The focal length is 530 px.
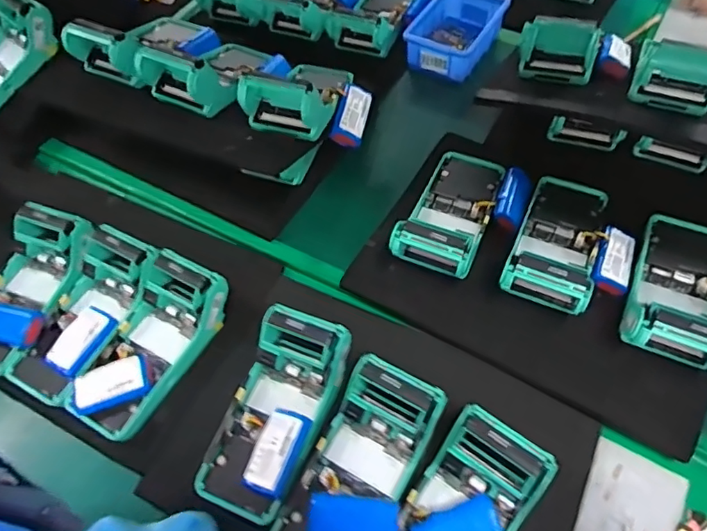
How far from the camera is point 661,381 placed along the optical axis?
0.468m

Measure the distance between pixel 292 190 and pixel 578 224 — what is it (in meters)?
0.317

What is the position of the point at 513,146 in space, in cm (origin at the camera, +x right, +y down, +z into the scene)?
(18.6, -13.8, 61.0)

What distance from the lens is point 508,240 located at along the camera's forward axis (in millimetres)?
535

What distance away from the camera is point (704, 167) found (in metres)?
0.581

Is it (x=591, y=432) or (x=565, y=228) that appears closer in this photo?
(x=591, y=432)

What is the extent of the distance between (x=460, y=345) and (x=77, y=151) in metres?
0.531

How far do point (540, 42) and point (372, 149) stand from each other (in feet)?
0.732

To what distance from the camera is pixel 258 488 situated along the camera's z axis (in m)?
0.415

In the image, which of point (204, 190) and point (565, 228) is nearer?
point (565, 228)

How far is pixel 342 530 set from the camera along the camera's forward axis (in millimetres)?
396

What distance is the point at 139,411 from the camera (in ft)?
1.532

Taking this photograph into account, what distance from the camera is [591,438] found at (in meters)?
0.458

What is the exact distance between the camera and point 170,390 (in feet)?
1.624

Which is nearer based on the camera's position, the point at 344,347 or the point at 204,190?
the point at 344,347

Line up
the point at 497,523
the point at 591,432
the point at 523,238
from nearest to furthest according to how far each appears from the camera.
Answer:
1. the point at 497,523
2. the point at 591,432
3. the point at 523,238

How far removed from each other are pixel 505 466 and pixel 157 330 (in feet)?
1.141

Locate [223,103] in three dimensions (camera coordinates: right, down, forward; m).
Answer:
(-0.144, -0.180, 0.584)

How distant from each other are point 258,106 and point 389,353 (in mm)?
289

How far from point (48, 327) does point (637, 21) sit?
91.7 cm

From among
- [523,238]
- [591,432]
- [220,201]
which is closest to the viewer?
[591,432]

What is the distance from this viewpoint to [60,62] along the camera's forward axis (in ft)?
2.134

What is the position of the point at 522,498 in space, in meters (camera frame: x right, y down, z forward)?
(0.126, 0.174, 0.393)
